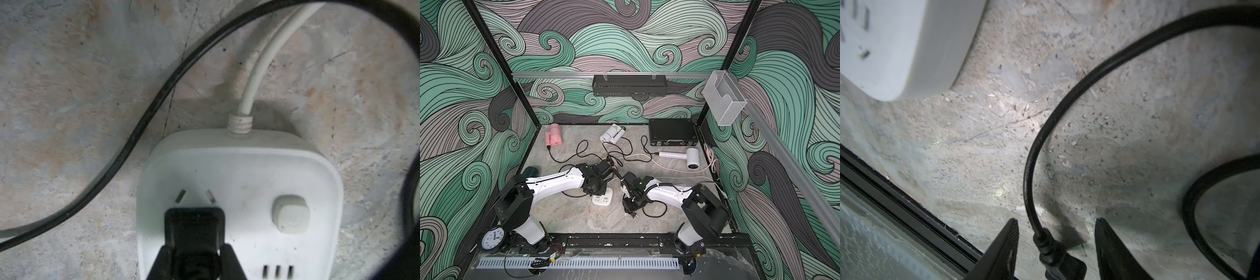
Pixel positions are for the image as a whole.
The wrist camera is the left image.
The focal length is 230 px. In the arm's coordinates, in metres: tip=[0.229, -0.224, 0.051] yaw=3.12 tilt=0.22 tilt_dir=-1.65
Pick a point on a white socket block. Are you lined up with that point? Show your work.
White socket block: pixel (262, 168)
Where the gripper would land: (196, 252)
Gap right in the image ≈ 0.029 m
Gap up in the image ≈ 0.029 m
Image right, in the arm's axes = (cos(yaw), sin(yaw)) = (cos(3.12), sin(3.12)) = (-1.000, 0.022)
Image up, in the arm's axes = (-sin(yaw), cos(yaw)) = (-0.022, -1.000)
Move = gap right · image right + gap up · image up = 0.029 · (-1.000, 0.022) + 0.029 · (-0.022, -1.000) = (-0.030, -0.028) m
Target = tip + move = (0.229, -0.224) + (-0.030, -0.028) = (0.199, -0.252) m
Length of the move = √((-0.030)² + (-0.028)²) = 0.041 m
Lined up (within 0.02 m)? 0.041 ≥ 0.02, so no
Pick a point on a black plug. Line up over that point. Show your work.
Black plug: pixel (193, 222)
Where the gripper would land: (196, 252)
Gap right in the image ≈ -0.001 m
Gap up in the image ≈ 0.010 m
Image right, in the arm's axes = (cos(yaw), sin(yaw)) = (cos(3.12), sin(3.12)) = (-1.000, 0.022)
Image up, in the arm's axes = (-sin(yaw), cos(yaw)) = (-0.022, -1.000)
Move = gap right · image right + gap up · image up = -0.001 · (-1.000, 0.022) + 0.010 · (-0.022, -1.000) = (0.001, -0.010) m
Target = tip + move = (0.229, -0.224) + (0.001, -0.010) = (0.230, -0.234) m
Length of the move = √(0.001² + (-0.010)²) = 0.010 m
Lined up to begin with (within 0.02 m)? 0.010 < 0.02, so yes
